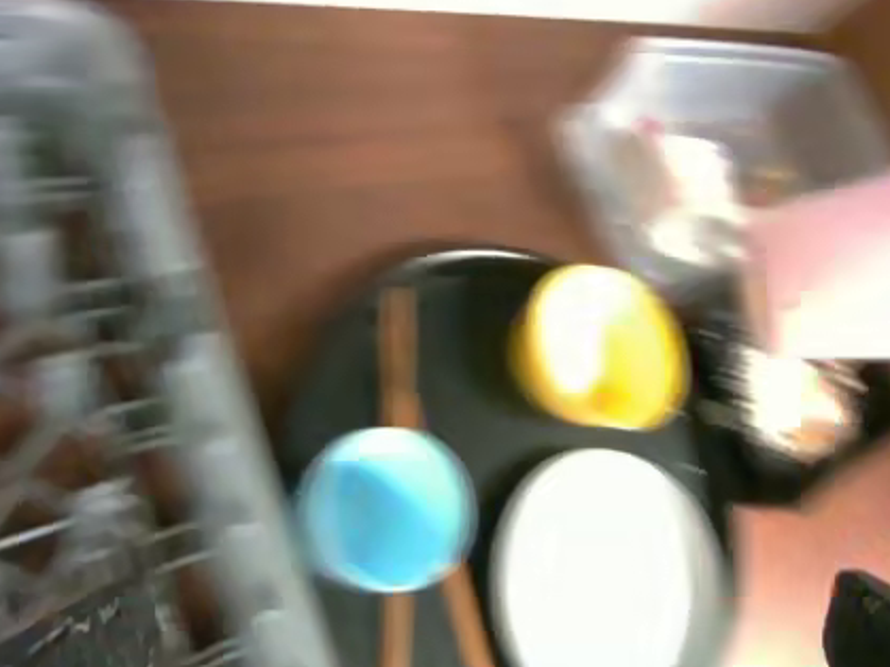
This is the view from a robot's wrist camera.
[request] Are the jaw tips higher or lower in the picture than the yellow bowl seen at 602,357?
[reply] lower
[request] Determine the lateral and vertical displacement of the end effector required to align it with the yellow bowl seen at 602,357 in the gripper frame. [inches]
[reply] right: 3.2 inches; down: 6.2 inches
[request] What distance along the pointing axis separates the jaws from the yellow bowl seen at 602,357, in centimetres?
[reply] approx. 41.4 centimetres
